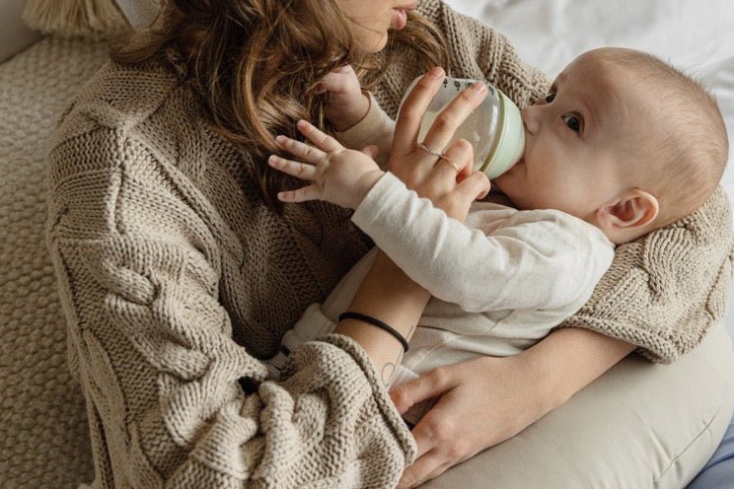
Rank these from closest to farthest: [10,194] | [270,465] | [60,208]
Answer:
1. [270,465]
2. [60,208]
3. [10,194]

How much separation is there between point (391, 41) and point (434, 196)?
305 millimetres

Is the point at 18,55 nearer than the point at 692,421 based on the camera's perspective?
No

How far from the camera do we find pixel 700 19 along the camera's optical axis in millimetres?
1564

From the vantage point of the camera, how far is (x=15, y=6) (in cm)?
149

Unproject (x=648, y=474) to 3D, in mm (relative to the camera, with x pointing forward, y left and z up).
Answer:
(1128, -278, -228)

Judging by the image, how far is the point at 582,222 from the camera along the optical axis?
114 cm

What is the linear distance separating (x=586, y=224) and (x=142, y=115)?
1.45 ft

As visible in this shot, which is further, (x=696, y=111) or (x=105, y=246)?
(x=696, y=111)

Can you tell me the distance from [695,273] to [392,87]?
0.39 metres

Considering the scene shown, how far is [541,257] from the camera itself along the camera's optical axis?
1040mm

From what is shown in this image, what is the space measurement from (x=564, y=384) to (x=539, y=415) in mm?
41

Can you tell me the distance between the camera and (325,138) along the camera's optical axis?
1.06 metres

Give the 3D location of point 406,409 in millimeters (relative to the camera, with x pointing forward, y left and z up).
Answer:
(1062, -37, -152)

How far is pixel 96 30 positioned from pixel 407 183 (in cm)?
61

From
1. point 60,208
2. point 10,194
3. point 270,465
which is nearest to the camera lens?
point 270,465

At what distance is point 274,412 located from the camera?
94cm

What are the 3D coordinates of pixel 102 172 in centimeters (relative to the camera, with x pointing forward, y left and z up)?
(105, 24, 7)

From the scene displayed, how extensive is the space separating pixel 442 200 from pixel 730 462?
0.47 metres

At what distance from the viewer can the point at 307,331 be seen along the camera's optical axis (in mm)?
1147

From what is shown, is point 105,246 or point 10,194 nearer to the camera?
point 105,246

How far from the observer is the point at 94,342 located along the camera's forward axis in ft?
3.30

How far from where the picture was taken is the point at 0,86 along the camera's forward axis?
57.1 inches
